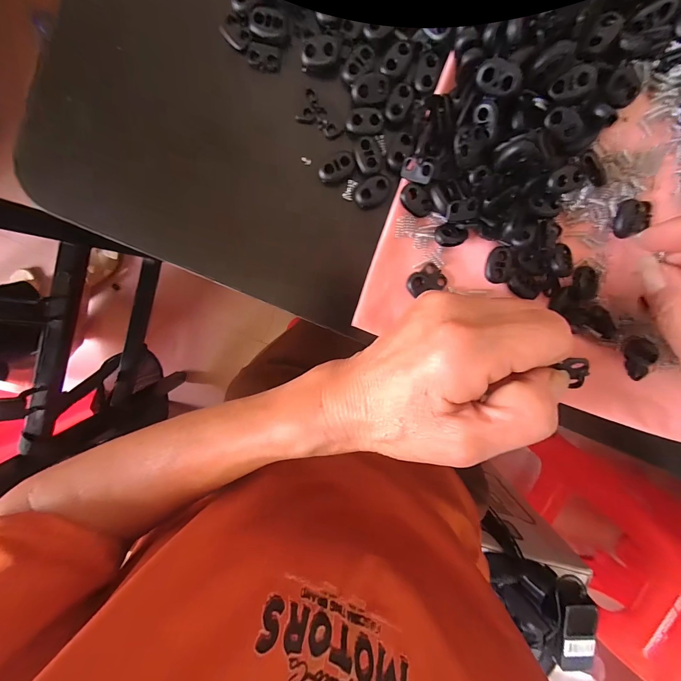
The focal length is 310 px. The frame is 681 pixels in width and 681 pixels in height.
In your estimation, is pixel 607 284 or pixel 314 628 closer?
pixel 314 628

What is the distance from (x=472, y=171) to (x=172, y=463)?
0.24 m

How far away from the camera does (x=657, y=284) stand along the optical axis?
161 millimetres

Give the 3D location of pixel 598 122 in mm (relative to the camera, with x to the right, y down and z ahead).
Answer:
(139, -118, 170)

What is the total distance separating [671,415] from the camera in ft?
0.67

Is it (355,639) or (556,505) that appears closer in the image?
(355,639)

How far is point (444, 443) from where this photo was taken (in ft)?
0.42

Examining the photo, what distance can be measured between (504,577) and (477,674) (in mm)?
475

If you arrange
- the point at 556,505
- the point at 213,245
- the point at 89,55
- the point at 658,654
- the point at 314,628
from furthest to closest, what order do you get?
the point at 556,505
the point at 658,654
the point at 213,245
the point at 89,55
the point at 314,628

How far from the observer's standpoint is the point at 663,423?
20.6cm

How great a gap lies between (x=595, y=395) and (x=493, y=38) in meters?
0.21

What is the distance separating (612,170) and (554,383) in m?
0.15

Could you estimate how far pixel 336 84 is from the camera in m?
0.18

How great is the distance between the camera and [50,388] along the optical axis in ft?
1.51

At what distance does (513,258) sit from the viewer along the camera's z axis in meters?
0.19

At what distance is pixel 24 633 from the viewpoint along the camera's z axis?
13.6 centimetres

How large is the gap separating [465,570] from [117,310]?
3.622ft

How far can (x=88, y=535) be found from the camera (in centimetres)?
18.4

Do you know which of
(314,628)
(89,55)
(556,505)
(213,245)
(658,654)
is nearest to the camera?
(314,628)

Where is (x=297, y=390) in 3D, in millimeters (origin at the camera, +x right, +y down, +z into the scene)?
(-24, 29, 181)

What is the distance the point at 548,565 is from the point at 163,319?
1060mm

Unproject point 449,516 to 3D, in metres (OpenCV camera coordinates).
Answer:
(0.102, 0.166, 0.297)
